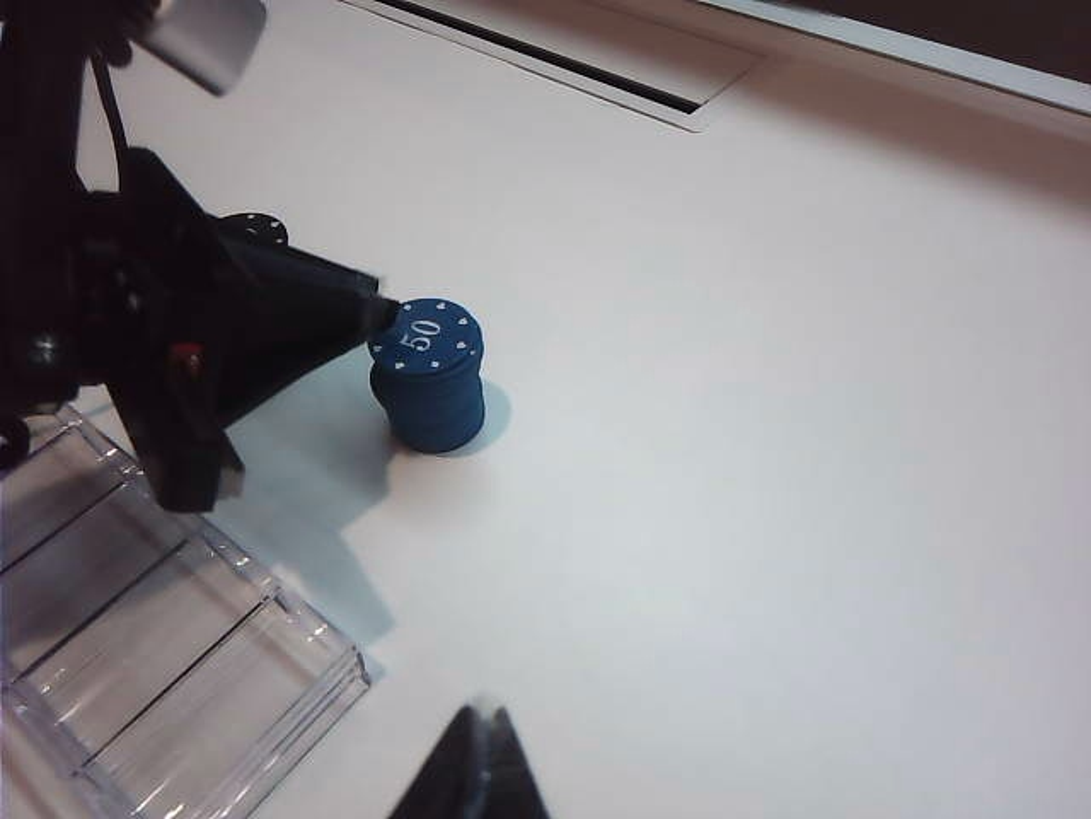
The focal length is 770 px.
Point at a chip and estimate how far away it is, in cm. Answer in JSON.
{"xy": [423, 333], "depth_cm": 27.9}
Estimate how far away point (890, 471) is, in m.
0.29
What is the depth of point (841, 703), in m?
0.24
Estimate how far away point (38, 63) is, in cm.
16.1
